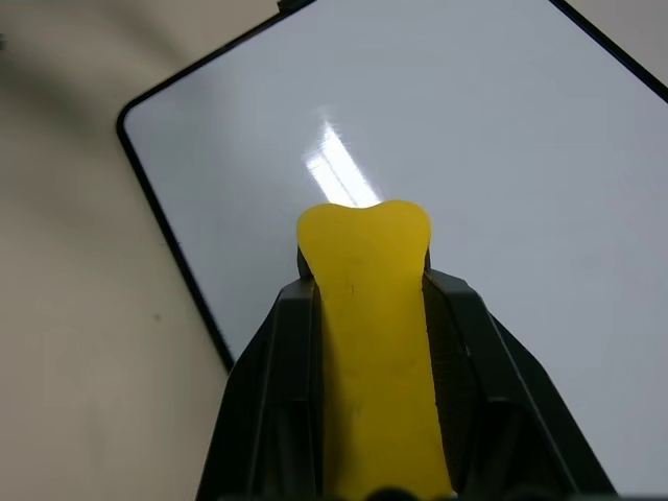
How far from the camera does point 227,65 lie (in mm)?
192

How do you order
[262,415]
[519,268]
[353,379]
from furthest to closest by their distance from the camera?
[519,268] → [353,379] → [262,415]

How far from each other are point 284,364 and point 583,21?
0.207 meters

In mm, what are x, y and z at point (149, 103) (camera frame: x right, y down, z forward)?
(-84, -68, 191)

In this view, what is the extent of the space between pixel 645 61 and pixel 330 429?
0.660ft

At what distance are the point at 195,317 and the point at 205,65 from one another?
119 mm

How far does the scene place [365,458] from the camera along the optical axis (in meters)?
0.079

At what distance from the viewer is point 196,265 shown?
166mm

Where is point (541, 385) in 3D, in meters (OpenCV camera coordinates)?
(0.034, 0.021, 0.065)

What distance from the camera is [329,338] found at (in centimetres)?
8.9

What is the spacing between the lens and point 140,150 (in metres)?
0.185

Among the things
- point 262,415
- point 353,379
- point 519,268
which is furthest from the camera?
point 519,268

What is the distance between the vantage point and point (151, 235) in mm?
173

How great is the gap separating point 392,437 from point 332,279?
36 millimetres

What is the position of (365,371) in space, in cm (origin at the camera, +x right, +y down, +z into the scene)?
(0.8, 2.5, 8.6)

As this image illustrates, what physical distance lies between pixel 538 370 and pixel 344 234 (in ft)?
0.169

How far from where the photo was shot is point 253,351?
7.3 cm

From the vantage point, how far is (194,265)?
0.166 m

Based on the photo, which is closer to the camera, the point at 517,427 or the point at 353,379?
the point at 517,427

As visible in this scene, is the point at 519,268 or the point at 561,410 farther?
the point at 519,268

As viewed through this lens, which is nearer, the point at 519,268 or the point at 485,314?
the point at 485,314

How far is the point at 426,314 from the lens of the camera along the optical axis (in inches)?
3.59

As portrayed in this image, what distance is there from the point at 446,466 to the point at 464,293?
0.108 ft
